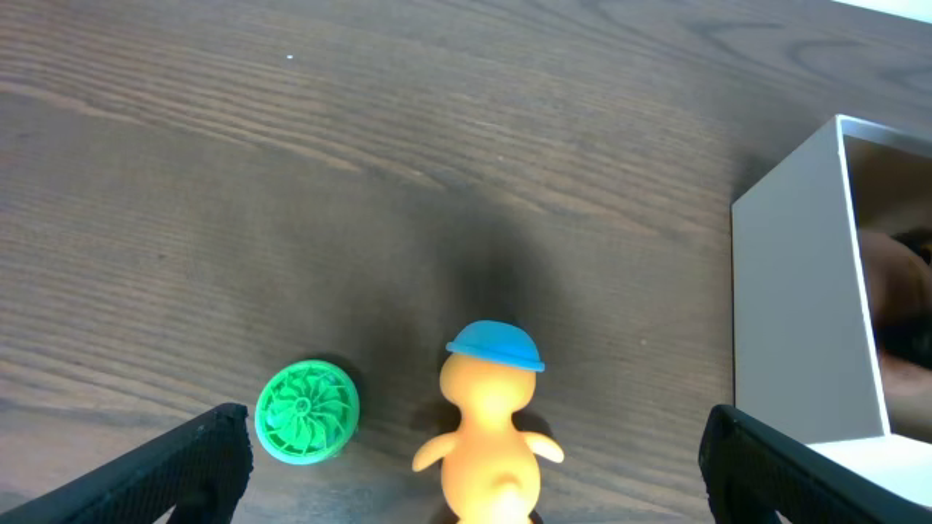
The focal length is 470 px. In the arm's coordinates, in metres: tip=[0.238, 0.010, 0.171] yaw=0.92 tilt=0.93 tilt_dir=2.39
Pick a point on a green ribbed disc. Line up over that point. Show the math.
Green ribbed disc: pixel (307, 411)
Where the gripper would land: (423, 472)
Error right in the image ≈ -0.060 m
Error up in the image ≈ 0.028 m
Image right, in the arm's axes = (cos(yaw), sin(yaw)) = (cos(0.92), sin(0.92)) = (0.606, 0.796)
Image up, in the arm's axes = (-sin(yaw), cos(yaw)) = (-0.796, 0.606)
Move = error right × image right + error up × image up = -0.060 × (0.606, 0.796) + 0.028 × (-0.796, 0.606) = (-0.059, -0.031) m
New position = tip + move = (0.238, 0.010) + (-0.059, -0.031) = (0.179, -0.021) m
Distance to move = √((-0.059)² + (-0.031)²) = 0.067 m
Already lined up (within 0.02 m)? 0.067 ≥ 0.02, so no
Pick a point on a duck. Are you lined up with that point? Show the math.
Duck: pixel (495, 422)
Where the gripper would land: (423, 472)
Error right in the image ≈ 0.035 m
Error up in the image ≈ 0.023 m
Image right, in the arm's axes = (cos(yaw), sin(yaw)) = (cos(0.92), sin(0.92)) = (0.606, 0.796)
Image up, in the arm's axes = (-sin(yaw), cos(yaw)) = (-0.796, 0.606)
Move = error right × image right + error up × image up = 0.035 × (0.606, 0.796) + 0.023 × (-0.796, 0.606) = (0.003, 0.042) m
New position = tip + move = (0.238, 0.010) + (0.003, 0.042) = (0.241, 0.052) m
Distance to move = √(0.003² + 0.042²) = 0.042 m
Lined up (within 0.02 m)? 0.042 ≥ 0.02, so no
